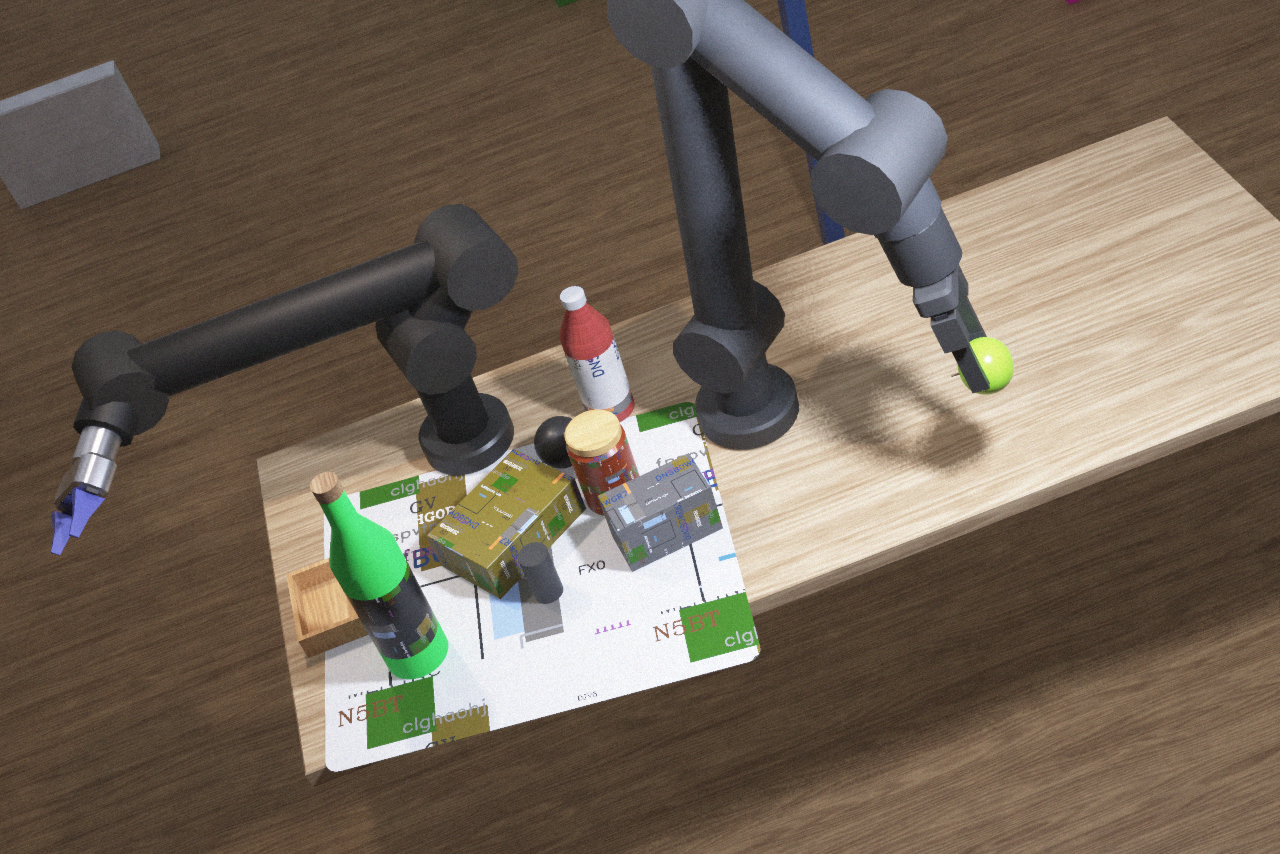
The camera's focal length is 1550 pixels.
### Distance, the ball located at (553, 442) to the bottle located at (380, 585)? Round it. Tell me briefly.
Looks like 1 foot.

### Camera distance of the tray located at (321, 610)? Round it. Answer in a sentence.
The tray located at (321, 610) sits about 6 feet away.

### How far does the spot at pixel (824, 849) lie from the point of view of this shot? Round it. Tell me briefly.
Around 8 feet.

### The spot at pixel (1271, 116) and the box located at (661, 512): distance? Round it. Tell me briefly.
About 7 feet, straight-line.

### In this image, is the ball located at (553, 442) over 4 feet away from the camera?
Yes

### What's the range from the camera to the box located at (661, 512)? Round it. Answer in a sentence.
It's about 6 feet away.

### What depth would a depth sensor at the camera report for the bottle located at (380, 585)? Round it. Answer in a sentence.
Its depth is about 6 feet.

